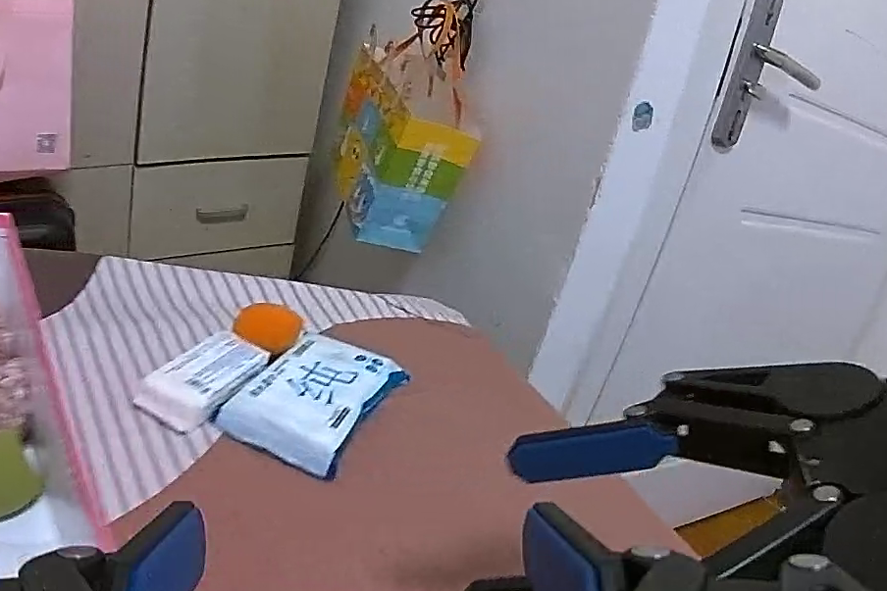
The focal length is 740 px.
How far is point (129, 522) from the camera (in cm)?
35.8
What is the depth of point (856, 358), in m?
1.335
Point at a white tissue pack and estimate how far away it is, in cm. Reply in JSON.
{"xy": [202, 385], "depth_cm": 43.3}
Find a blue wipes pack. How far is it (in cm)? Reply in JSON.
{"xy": [315, 403], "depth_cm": 45.0}
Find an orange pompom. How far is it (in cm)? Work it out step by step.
Position in the image: (268, 324)
Edge pixels: (240, 309), (297, 341)
Span in pixels = √((297 - 240)² + (341 - 309)²) = 65 px
True span ≈ 4.4 cm
Distance = focal length · true span / span in pixels = 740 · 4.4 / 65 = 50.1 cm
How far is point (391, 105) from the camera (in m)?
0.915
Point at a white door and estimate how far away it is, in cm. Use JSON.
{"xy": [830, 133], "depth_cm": 90.3}
